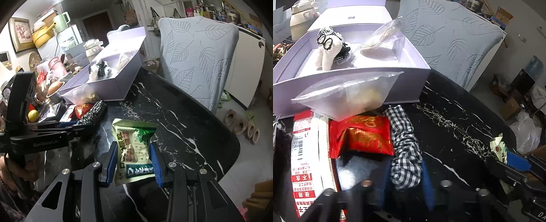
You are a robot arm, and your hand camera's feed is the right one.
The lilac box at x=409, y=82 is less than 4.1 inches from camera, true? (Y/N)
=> N
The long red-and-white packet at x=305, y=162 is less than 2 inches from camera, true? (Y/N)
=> N
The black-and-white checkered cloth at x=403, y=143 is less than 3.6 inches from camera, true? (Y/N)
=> N
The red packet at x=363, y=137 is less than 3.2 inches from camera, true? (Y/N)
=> N
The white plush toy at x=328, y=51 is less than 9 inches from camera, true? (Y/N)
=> Y
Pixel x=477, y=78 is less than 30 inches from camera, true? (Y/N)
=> N
